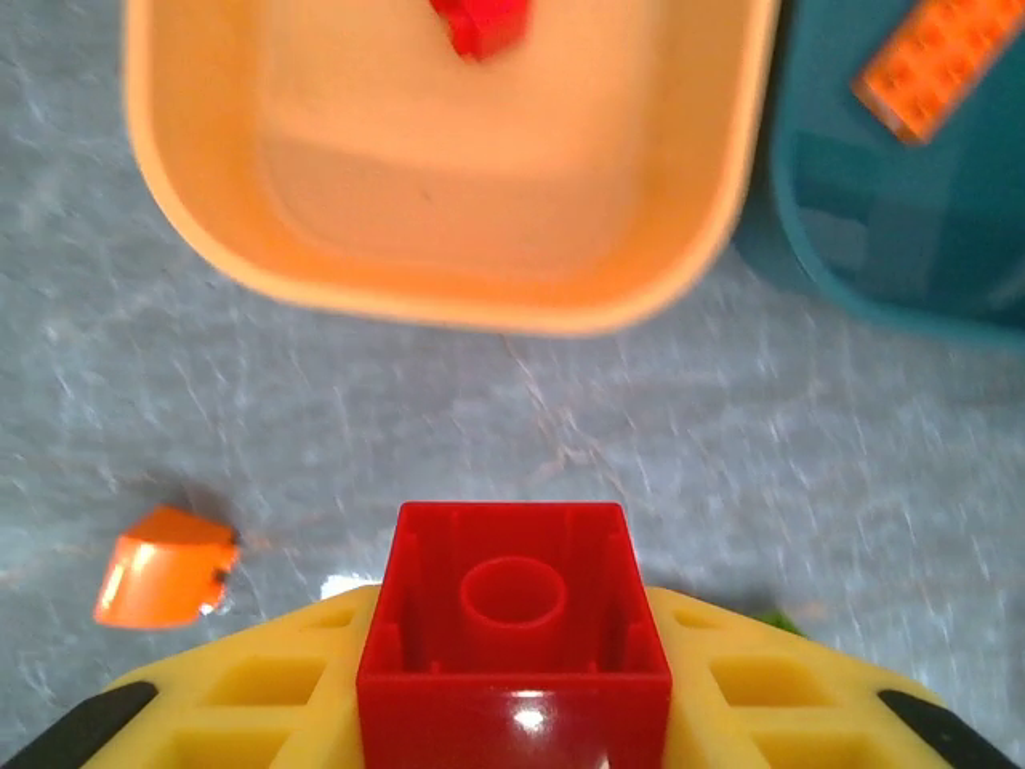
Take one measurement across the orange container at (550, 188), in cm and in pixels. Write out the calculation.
Real span ≈ 16.1 cm
Opposite edges: (141, 166), (748, 166)
Span in pixels = 748 − 141 = 607 px
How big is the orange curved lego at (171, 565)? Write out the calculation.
Real span ≈ 4.0 cm
Opposite edges: (150, 628), (189, 514)
Span in pixels = √((189 − 150)² + (628 − 514)²) = 120 px
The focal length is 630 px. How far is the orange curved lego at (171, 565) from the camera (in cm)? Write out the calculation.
Distance = focal length × real span / span in pixels = 630 × 4.0 / 120 = 21.0 cm
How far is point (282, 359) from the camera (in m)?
0.234
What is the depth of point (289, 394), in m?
0.236
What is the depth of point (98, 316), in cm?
22.6
